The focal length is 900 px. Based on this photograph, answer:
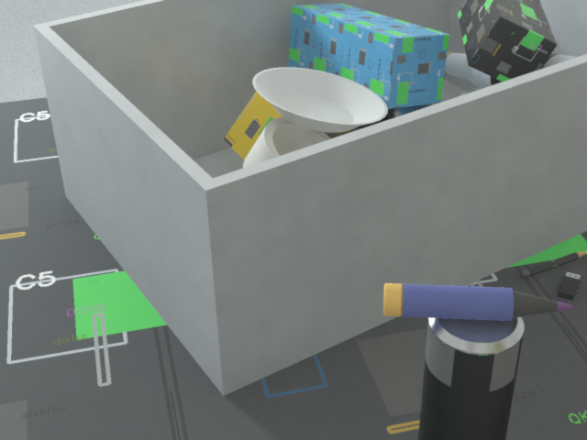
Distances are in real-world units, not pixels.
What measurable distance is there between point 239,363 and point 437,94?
39.2 cm

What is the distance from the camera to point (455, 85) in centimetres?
131.7

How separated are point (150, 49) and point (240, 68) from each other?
0.423 feet

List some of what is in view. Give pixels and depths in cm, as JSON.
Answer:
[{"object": "box", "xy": [371, 51], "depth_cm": 97.5}]

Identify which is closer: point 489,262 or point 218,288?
point 218,288

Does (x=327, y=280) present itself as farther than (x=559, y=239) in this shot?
No

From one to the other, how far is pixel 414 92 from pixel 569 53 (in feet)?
0.845

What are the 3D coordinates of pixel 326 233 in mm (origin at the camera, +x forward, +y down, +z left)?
(781, 12, -29)

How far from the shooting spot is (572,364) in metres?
0.835

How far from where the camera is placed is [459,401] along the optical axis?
19.98 inches

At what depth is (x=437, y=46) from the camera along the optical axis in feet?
3.190

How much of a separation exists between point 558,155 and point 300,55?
34.7cm

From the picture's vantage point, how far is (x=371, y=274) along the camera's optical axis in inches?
33.14

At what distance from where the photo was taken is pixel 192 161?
0.722 meters

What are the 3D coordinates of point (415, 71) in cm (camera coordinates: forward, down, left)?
(96.8, -16.1, -13.2)

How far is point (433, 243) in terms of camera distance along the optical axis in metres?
0.870

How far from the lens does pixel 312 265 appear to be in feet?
2.595
